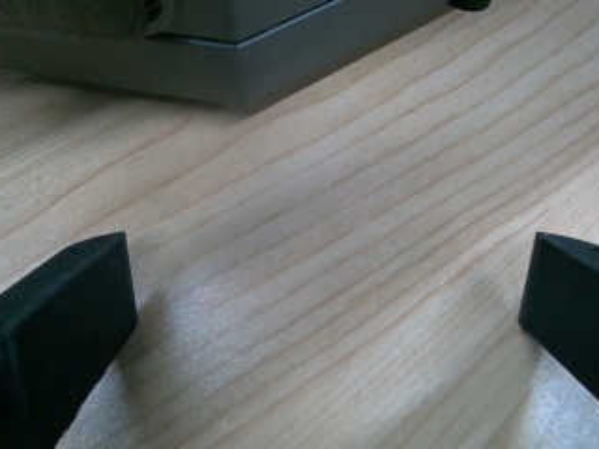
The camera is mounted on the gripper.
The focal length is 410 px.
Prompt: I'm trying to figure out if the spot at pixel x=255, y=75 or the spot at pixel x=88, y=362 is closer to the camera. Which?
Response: spot at pixel x=88, y=362

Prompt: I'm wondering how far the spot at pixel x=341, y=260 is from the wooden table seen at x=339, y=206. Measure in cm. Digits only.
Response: 1.8

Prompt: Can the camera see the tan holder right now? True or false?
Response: False.

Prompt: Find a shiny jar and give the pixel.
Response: Not in this picture.

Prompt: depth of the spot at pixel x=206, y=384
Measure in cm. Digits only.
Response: 9.8

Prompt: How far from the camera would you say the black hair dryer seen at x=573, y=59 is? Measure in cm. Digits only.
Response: Not in frame.

